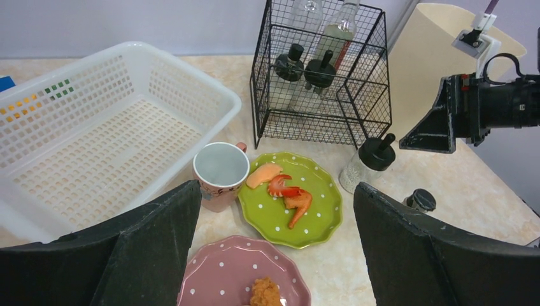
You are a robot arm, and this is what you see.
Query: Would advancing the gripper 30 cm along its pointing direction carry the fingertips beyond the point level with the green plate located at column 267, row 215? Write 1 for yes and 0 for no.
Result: 1
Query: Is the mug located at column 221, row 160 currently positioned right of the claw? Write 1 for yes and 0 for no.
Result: 0
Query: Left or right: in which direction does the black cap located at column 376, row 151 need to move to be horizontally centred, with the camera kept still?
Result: Left.
